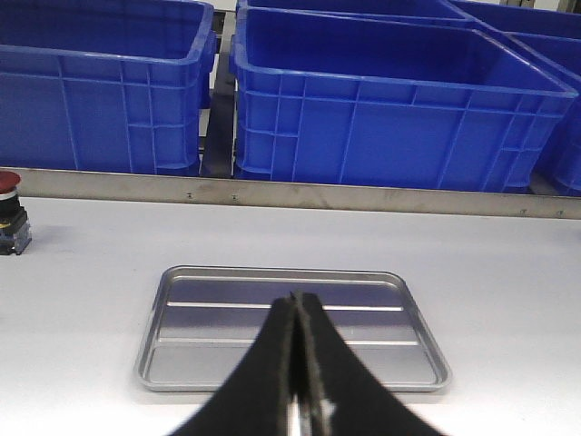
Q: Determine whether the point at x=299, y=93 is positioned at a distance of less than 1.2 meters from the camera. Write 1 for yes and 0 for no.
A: 1
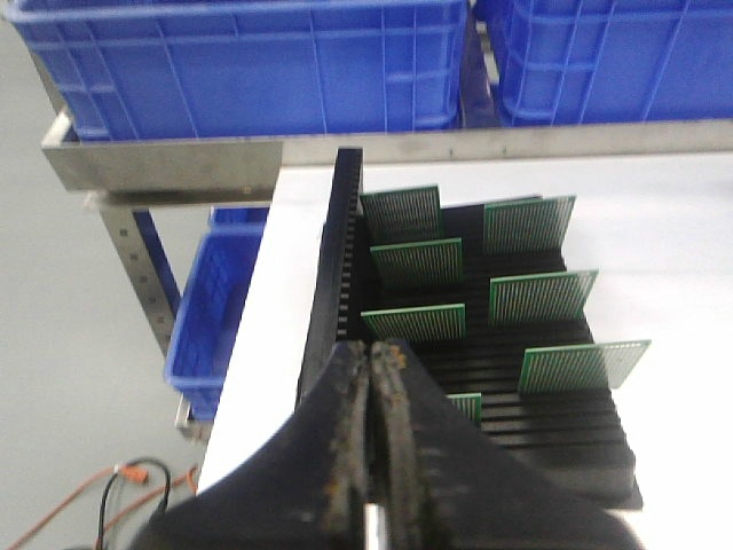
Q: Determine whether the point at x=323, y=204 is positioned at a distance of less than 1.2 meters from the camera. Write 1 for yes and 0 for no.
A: 1
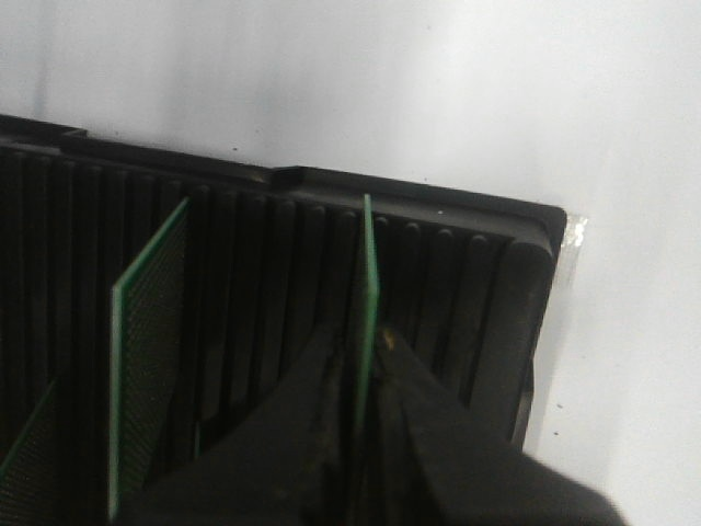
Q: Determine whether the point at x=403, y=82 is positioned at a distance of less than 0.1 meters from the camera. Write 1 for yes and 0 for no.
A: 0
